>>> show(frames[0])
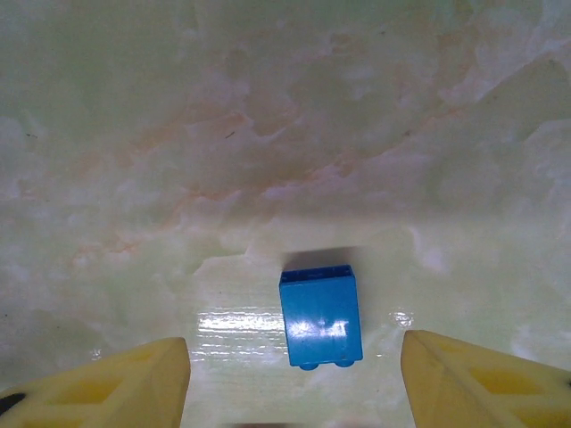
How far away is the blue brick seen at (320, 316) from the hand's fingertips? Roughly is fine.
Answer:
5 centimeters
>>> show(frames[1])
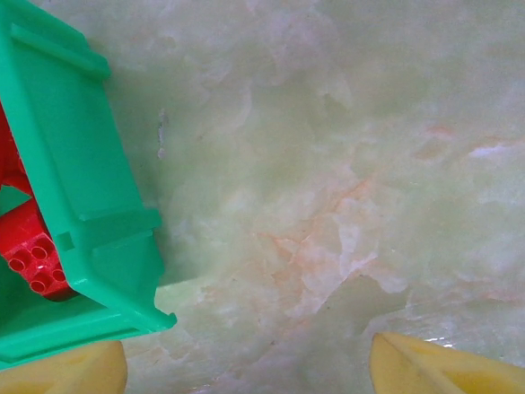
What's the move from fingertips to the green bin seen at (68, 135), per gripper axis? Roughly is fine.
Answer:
Left by 8 centimeters, up by 4 centimeters, forward by 8 centimeters
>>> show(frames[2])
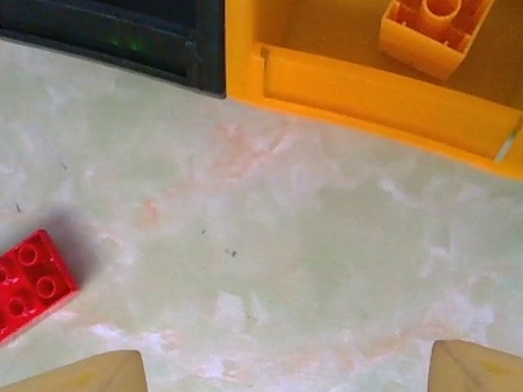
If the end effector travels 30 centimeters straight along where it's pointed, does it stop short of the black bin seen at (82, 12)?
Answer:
No
